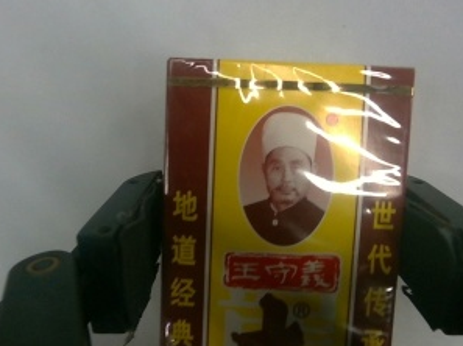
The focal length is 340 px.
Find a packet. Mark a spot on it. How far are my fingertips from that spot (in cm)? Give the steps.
Where the fingertips would meet: pixel (267, 194), depth ≈ 11.2 cm
Packet: pixel (289, 131), depth ≈ 7.0 cm
Ahead = object depth - fingertip depth = 7.0 - 11.2 = -4.2 cm
Right of the fingertips ≈ 0.1 cm
Down from the fingertips ≈ -1.5 cm
Straight-line distance = √(ahead² + right² + down²) = √((-4.2)² + 0.1² + (-1.5)²) = 4.5 cm
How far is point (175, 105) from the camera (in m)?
0.070
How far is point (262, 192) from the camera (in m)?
0.071
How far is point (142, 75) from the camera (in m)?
0.106
